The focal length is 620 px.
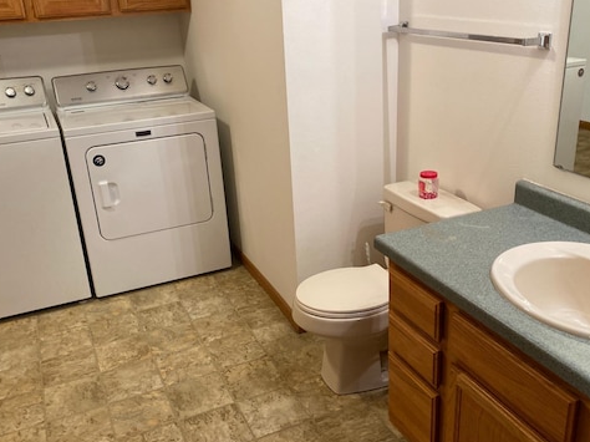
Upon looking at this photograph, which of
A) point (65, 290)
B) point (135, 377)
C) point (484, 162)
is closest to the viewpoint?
point (484, 162)

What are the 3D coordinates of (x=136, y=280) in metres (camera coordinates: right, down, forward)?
(-0.85, 0.32, 3.31)

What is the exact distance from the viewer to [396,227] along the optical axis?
2.49 m

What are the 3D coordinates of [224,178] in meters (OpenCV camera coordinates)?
(-0.40, -0.24, 3.54)

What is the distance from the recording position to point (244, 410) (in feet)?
7.72

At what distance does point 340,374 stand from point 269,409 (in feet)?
0.99

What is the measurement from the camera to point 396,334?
72.9 inches

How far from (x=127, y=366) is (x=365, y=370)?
1.04 meters

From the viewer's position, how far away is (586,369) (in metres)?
1.17

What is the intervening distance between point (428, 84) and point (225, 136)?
1.30 metres

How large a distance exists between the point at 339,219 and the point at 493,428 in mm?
1361

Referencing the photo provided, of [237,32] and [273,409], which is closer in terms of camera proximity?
[273,409]

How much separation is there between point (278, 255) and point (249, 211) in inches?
15.7

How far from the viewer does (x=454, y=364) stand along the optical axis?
5.27 feet

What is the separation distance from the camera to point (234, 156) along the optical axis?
3.26 m

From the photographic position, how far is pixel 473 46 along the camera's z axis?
2099 millimetres

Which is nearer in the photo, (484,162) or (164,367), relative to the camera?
(484,162)

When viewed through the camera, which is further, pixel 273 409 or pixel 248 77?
pixel 248 77

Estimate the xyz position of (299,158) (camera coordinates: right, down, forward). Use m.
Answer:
(0.02, -0.26, 2.54)

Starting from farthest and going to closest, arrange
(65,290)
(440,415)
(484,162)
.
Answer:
1. (65,290)
2. (484,162)
3. (440,415)

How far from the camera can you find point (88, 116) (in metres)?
3.23

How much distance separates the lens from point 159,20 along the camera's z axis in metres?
3.69

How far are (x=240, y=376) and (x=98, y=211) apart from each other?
1161 millimetres
